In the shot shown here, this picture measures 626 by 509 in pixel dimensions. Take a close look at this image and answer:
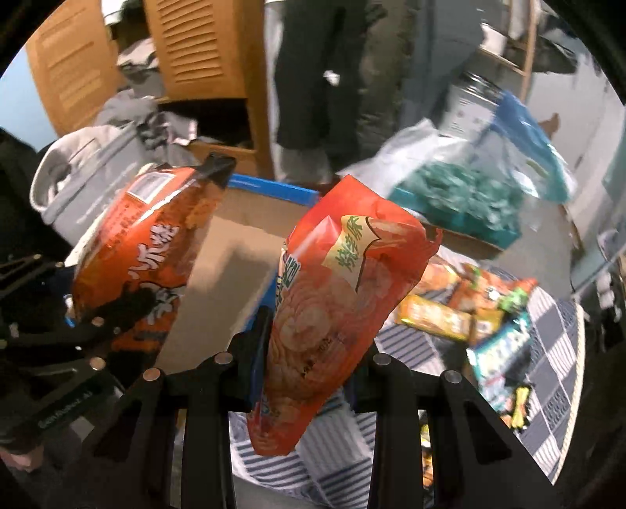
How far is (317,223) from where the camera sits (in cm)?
9.0

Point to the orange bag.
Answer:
[141,250]

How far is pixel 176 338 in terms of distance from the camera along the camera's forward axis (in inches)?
11.46

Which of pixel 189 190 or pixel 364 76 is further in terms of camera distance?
pixel 364 76

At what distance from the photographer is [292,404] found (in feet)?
0.280

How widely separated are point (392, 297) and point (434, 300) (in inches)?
11.80

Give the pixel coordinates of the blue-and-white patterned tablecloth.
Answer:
[548, 391]

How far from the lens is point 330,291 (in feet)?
0.252

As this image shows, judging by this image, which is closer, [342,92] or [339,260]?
[339,260]

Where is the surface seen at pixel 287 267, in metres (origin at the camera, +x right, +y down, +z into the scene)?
(-0.006, 0.005, 0.090)

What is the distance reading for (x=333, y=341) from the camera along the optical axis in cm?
7.6

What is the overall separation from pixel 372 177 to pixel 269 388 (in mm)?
462

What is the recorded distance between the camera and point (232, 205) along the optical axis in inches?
14.62

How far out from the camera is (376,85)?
14.39 inches

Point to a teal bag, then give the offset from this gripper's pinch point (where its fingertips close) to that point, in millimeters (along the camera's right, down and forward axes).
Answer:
(469,195), offset (295, -139, 217)

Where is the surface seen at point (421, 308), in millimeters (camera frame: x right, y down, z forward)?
(155, 73, 283)

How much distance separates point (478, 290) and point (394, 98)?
38.0 centimetres

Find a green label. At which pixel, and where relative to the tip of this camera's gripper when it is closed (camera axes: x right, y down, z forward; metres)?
(351,246), offset (0.014, -0.038, -0.054)

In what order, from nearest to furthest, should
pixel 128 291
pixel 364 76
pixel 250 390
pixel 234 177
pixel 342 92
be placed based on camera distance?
pixel 250 390 < pixel 128 291 < pixel 234 177 < pixel 364 76 < pixel 342 92

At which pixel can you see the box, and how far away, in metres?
(234, 250), 0.374 metres

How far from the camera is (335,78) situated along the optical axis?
1.438 feet

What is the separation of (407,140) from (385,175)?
0.093 m
